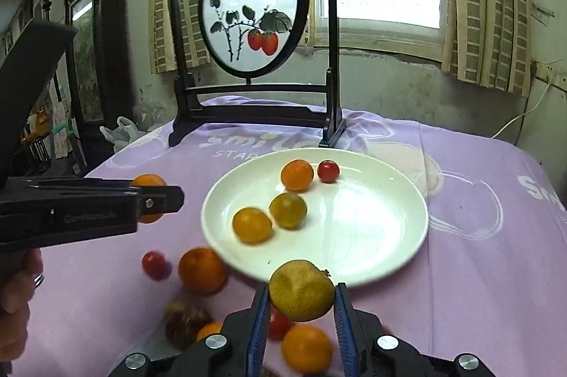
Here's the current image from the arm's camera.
The real-world width of the small dull-yellow rough-skinned fruit seen at [302, 291] is close to 28 millimeters.
The vector from the small dull-yellow rough-skinned fruit seen at [302, 291] to the dark maroon tomato seen at [155, 265] has a length of 208 millimeters.
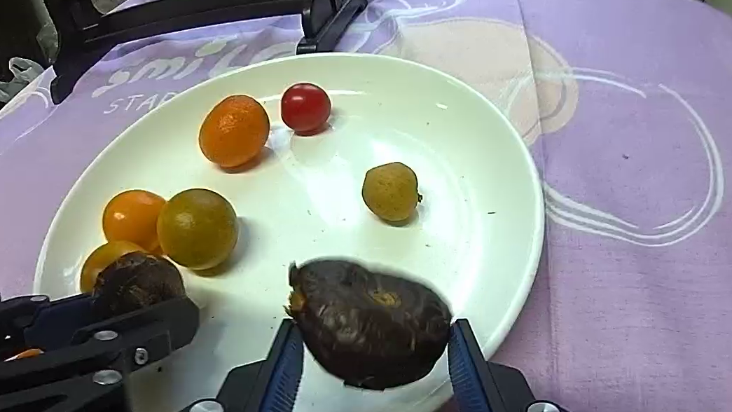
The vector from the red tomato seen at [305, 106] to the plate seen at [473, 239] has a length of 127 millimeters.
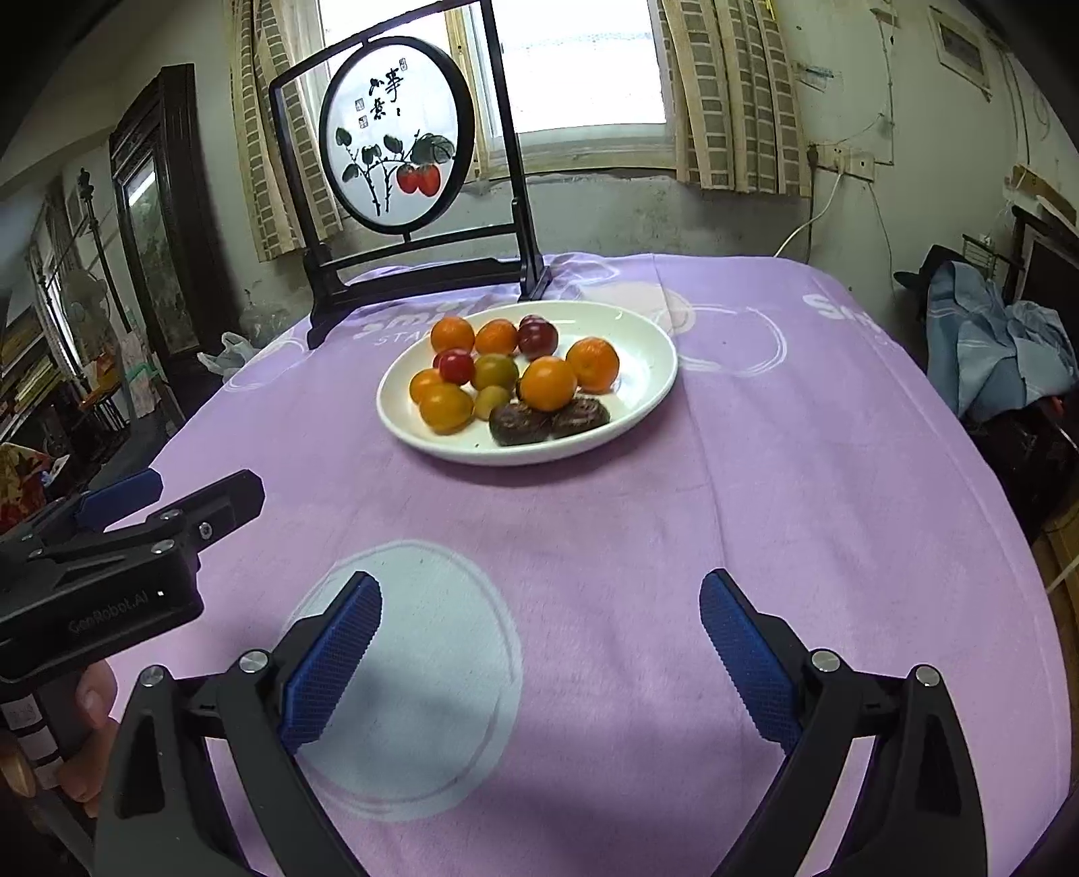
The vector from the plate seen at [646, 351] to the smooth orange round fruit seen at [548, 385] has a length of 135 millimeters.
